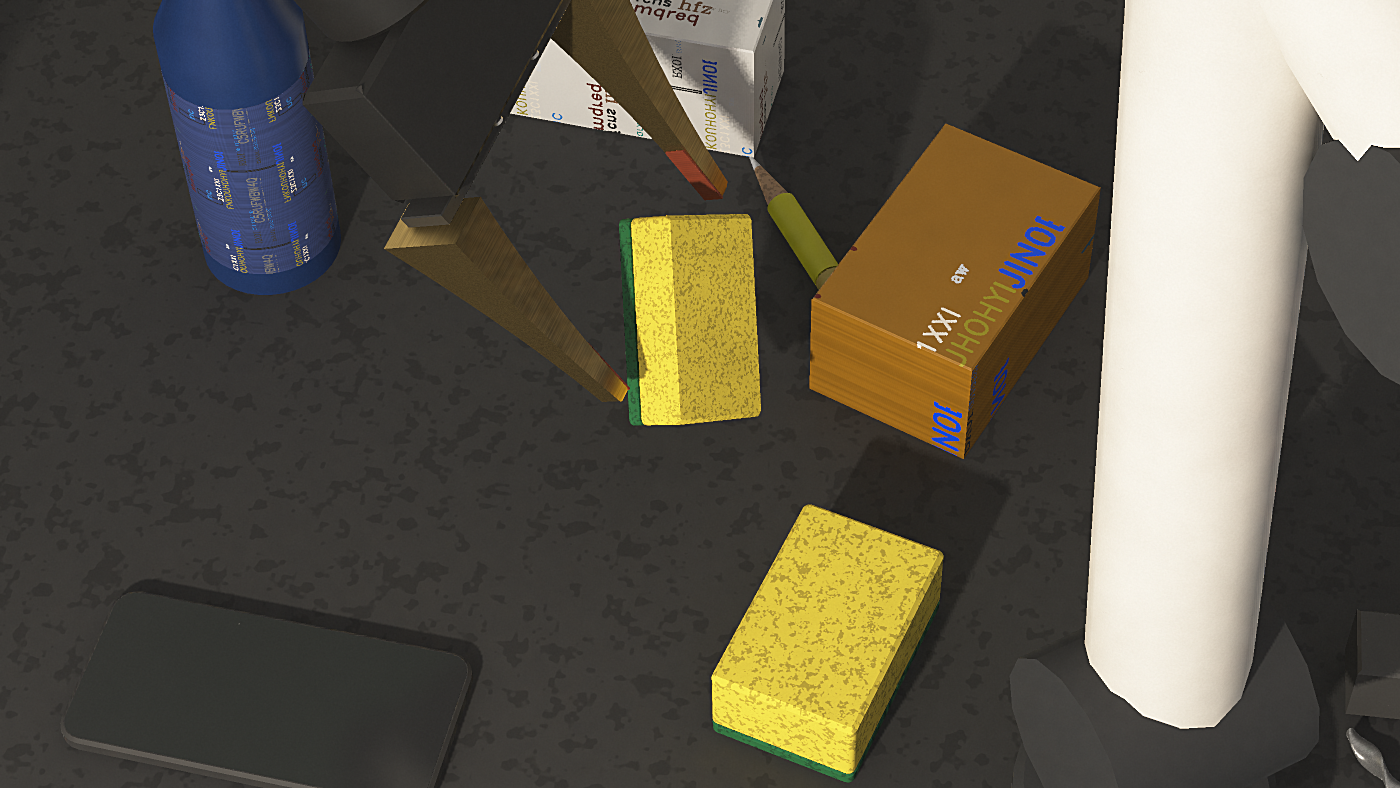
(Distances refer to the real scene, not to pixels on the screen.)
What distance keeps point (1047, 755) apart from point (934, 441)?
0.219 m

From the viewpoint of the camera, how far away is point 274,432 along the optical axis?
1268mm

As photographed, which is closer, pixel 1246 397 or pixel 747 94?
pixel 1246 397

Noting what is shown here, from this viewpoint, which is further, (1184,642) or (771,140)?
(771,140)

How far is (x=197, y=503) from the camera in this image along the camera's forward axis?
4.082ft

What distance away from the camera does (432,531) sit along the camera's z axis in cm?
123.3

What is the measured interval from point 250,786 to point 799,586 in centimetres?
23.9

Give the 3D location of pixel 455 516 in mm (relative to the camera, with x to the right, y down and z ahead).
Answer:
(-107, 54, 1238)

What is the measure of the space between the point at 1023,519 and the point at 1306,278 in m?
0.197

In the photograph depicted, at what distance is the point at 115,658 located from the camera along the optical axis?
1.184 meters

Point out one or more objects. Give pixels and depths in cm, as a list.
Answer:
- box [952, 289]: 123.1 cm
- marker [796, 228]: 132.1 cm

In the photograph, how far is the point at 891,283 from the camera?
123.4 cm

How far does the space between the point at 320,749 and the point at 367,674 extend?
40 millimetres

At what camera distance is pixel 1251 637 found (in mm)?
1011

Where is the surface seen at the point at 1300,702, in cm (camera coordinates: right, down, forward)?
(22.1, 11.3, 103.9)

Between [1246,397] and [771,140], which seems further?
[771,140]

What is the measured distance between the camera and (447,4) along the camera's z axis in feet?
3.484

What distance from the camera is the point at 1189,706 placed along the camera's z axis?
101.3 cm
